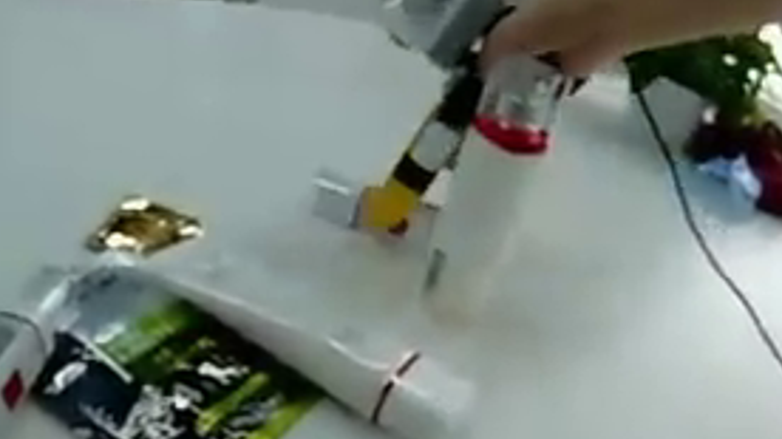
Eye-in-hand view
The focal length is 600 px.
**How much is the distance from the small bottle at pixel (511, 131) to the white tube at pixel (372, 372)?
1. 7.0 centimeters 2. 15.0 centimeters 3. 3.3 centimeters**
2. 15.0 centimeters

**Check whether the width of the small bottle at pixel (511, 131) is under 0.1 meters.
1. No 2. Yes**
2. Yes

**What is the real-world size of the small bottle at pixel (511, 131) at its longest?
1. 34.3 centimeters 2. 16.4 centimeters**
2. 16.4 centimeters

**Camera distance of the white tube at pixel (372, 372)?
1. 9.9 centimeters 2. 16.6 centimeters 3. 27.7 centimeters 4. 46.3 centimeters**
3. 27.7 centimeters

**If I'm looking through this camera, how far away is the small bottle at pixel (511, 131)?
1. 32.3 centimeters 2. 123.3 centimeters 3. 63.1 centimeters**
1. 32.3 centimeters

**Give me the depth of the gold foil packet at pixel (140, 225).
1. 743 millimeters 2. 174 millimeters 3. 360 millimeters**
3. 360 millimeters

